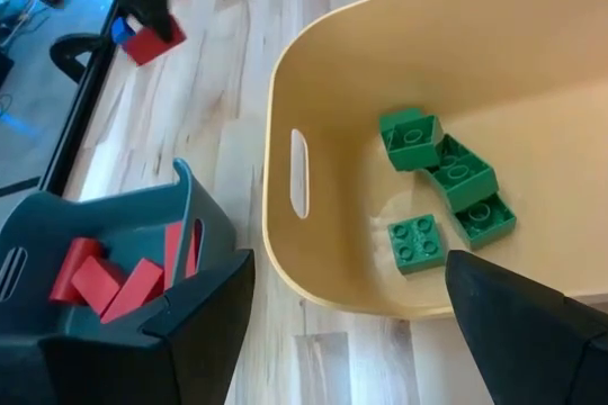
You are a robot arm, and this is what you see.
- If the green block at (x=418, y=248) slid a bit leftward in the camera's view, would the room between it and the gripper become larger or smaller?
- Smaller
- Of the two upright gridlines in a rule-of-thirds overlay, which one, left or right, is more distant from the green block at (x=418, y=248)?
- Left
